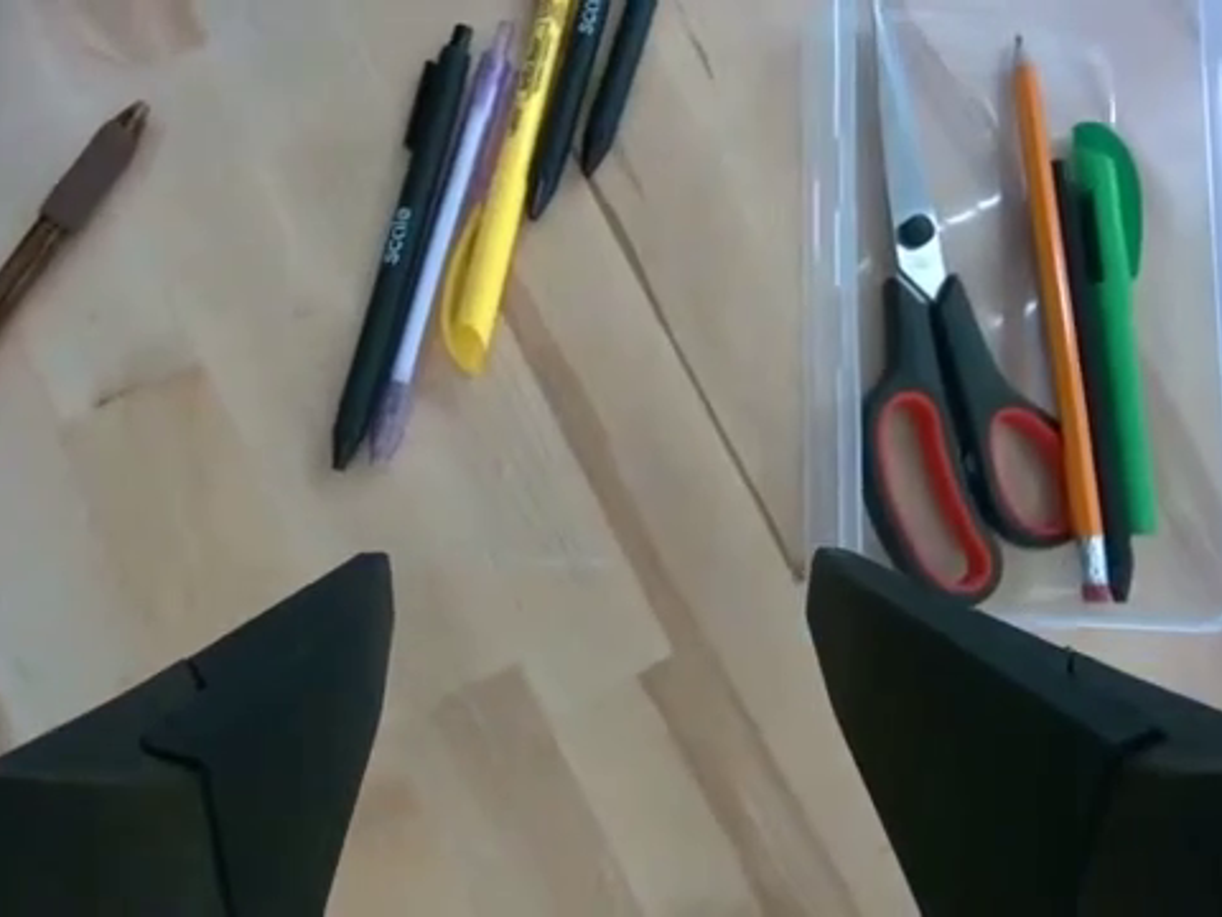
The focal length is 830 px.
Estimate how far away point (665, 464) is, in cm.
25.5
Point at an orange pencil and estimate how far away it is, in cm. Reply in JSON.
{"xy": [1052, 281], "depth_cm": 26.5}
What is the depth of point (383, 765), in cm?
23.6
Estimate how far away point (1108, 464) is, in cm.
25.8
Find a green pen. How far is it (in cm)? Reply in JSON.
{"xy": [1111, 332], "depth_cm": 26.3}
